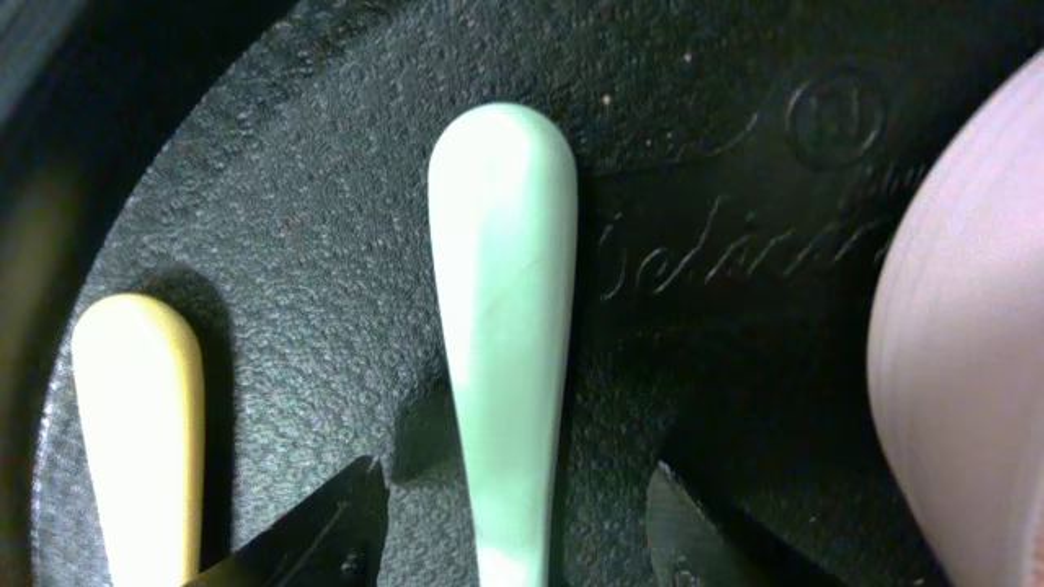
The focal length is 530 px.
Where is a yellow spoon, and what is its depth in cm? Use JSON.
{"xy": [139, 426], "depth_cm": 9.7}
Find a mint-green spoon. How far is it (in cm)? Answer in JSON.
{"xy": [503, 310], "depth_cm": 8.6}
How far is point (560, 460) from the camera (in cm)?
9.9
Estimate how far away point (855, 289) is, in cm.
8.7
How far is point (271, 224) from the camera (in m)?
0.093
